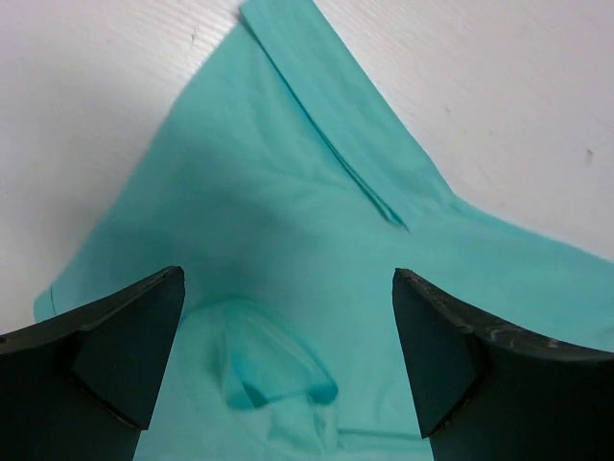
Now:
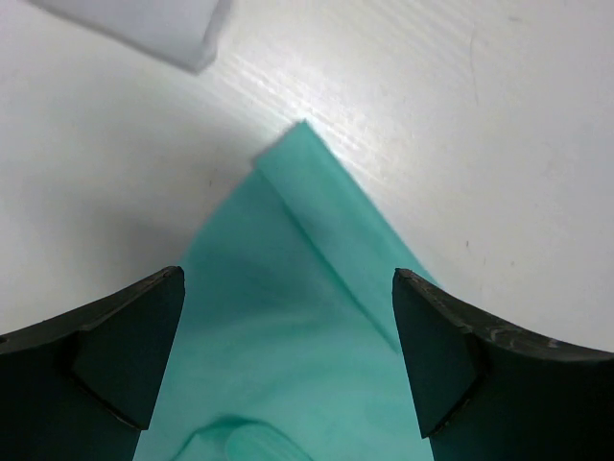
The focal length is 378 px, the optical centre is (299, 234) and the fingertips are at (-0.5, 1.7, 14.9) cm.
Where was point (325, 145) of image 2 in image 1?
[315, 5]
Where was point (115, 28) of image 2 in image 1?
out of view
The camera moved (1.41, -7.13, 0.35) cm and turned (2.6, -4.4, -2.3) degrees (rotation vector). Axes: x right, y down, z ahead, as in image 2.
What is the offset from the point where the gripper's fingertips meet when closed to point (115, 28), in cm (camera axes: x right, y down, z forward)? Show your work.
Same point in image 1: out of view, so can't triangulate
Depth by eye ≈ 16.8 cm
Right of the camera ≈ -8.3 cm
Down from the camera ≈ -9.3 cm
Offset = (right, down, depth) - fingertips = (-8.3, -9.3, 16.8) - (-0.5, 1.7, 14.9) = (-7.8, -11.0, 1.9) cm
Would closing now pinch that exact spot? no
